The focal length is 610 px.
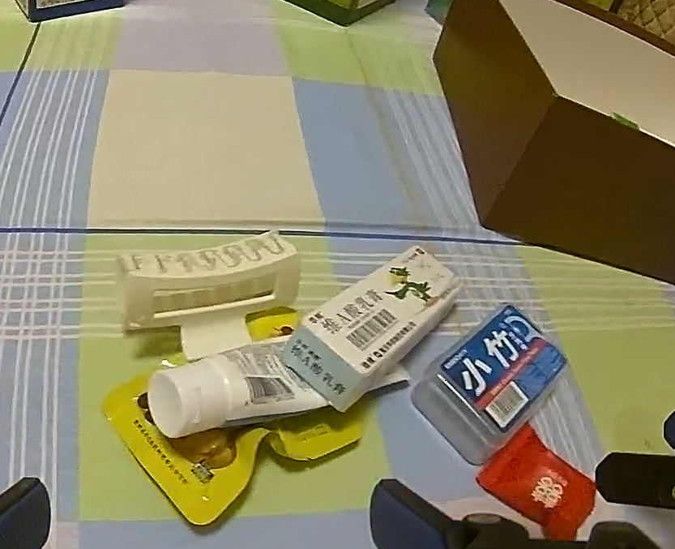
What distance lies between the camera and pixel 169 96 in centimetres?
43.0

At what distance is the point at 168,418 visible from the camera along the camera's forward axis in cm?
22.6

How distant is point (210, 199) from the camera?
0.371 metres

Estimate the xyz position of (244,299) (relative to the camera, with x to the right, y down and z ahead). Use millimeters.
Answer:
(-45, 12, 290)

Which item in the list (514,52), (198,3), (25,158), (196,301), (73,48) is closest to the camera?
(196,301)

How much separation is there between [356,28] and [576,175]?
0.300m

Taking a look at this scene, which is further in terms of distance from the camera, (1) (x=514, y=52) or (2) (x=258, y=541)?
(1) (x=514, y=52)

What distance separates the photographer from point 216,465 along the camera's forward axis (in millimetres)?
241

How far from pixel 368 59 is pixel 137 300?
0.379 meters

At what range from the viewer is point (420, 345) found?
1.135 feet

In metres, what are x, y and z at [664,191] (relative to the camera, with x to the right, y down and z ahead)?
(0.241, -0.064, 0.391)

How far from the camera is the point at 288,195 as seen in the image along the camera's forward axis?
1.288ft

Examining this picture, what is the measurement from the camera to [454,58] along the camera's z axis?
51.9 centimetres

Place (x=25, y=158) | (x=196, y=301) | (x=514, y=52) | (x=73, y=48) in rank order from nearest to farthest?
(x=196, y=301), (x=25, y=158), (x=514, y=52), (x=73, y=48)

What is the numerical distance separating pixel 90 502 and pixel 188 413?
0.218 feet

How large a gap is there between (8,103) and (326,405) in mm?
318

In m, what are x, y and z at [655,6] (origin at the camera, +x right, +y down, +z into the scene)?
(0.498, -0.407, 0.760)

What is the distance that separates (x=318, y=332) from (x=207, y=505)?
0.287ft

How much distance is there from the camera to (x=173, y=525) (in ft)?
0.777

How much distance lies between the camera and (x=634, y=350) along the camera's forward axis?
1.316ft

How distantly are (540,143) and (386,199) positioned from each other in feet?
0.376

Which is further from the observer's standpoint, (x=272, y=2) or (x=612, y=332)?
(x=272, y=2)

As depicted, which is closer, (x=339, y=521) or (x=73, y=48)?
(x=339, y=521)
